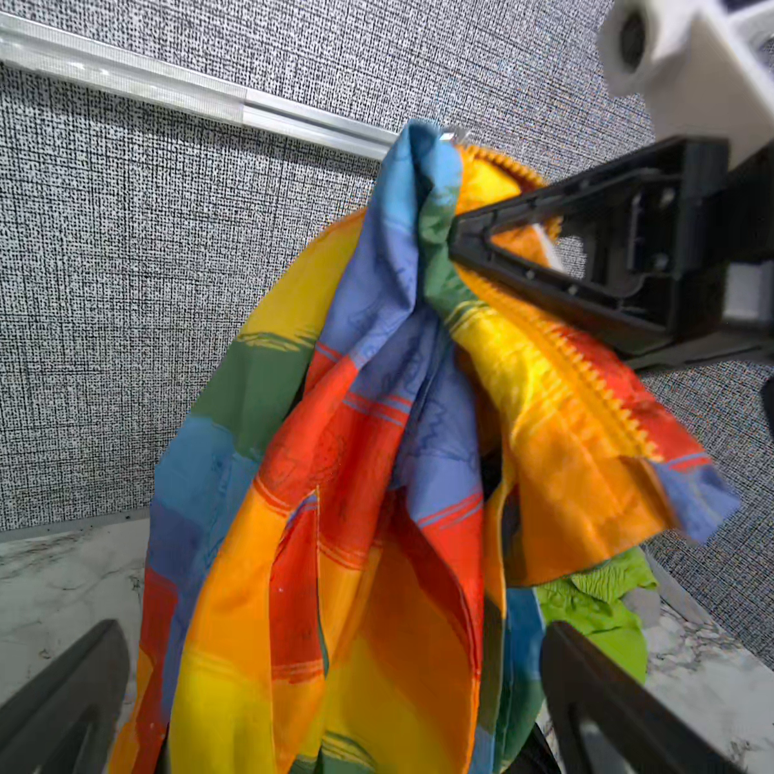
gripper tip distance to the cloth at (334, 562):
5.8 centimetres
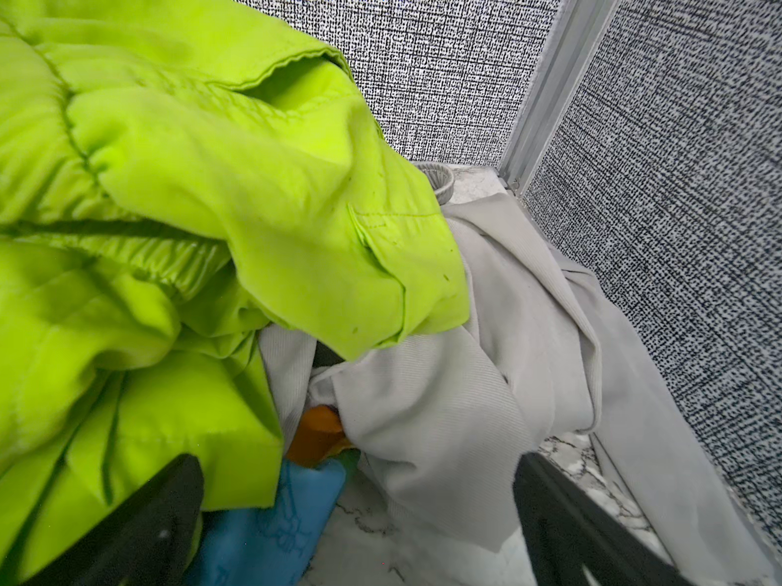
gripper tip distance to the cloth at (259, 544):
4.4 centimetres
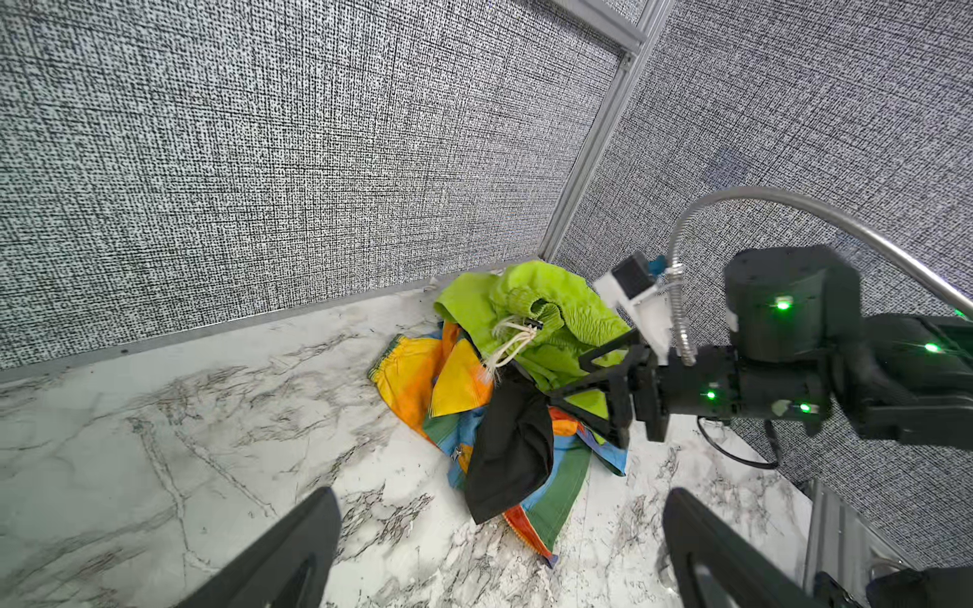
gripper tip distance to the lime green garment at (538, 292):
39.9 centimetres
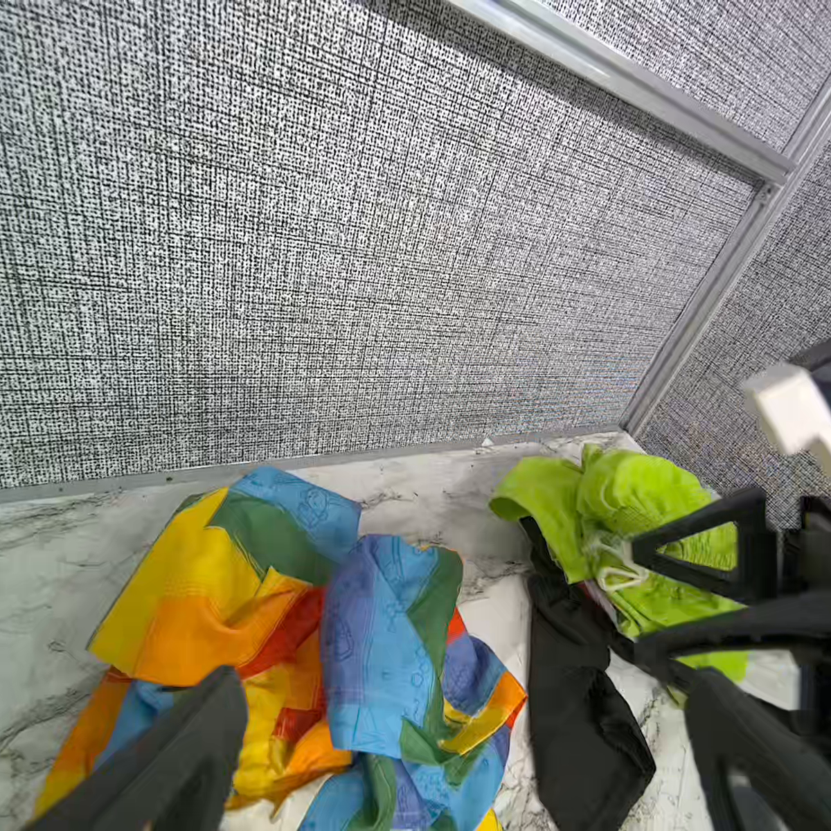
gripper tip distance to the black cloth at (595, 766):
40.9 centimetres
